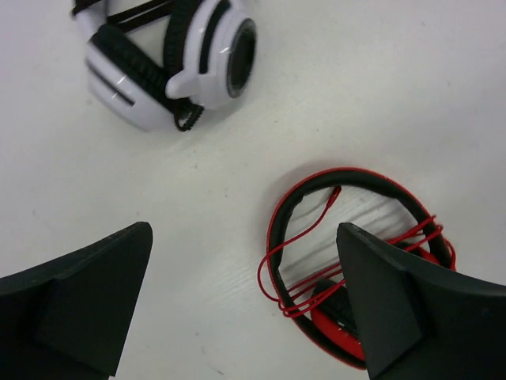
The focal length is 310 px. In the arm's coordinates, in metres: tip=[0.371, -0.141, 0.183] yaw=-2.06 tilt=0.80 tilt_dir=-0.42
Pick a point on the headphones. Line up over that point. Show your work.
Headphones: pixel (360, 176)
Where the gripper would land: (263, 194)
Gap right in the image ≈ 0.093 m
Gap up in the image ≈ 0.019 m
Image right, in the arm's axes = (cos(yaw), sin(yaw)) = (cos(-2.06), sin(-2.06)) = (-0.470, -0.883)
Image up, in the arm's axes = (-sin(yaw), cos(yaw)) = (0.883, -0.470)
Move = gap right · image right + gap up · image up = 0.093 · (-0.470, -0.883) + 0.019 · (0.883, -0.470) = (-0.027, -0.091) m
Target = tip + move = (0.371, -0.141) + (-0.027, -0.091) = (0.344, -0.232) m
Distance to move = √((-0.027)² + (-0.091)²) = 0.095 m
Lined up before the move (within 0.02 m)? 0.095 ≥ 0.02, so no
